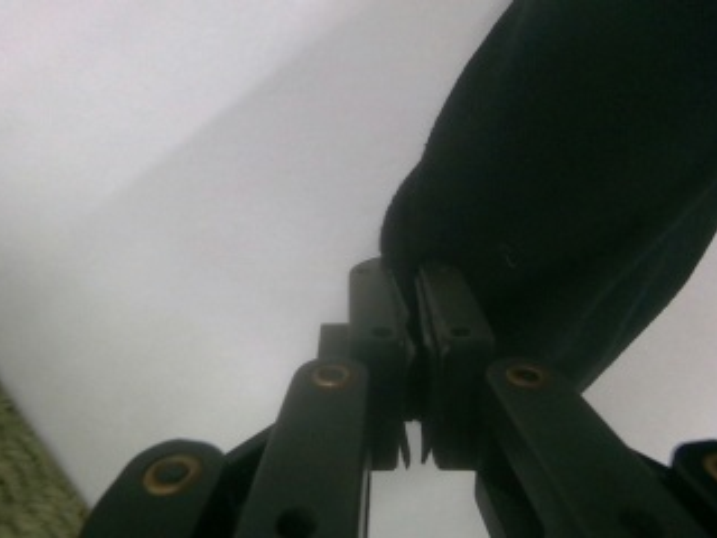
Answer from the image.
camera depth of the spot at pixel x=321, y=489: 5.2 centimeters
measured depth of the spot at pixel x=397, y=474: 22.6 centimeters
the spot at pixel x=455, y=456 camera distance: 8.3 centimeters
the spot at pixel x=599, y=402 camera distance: 24.5 centimeters
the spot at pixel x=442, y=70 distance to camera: 25.3 centimeters
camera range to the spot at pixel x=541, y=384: 7.2 centimeters
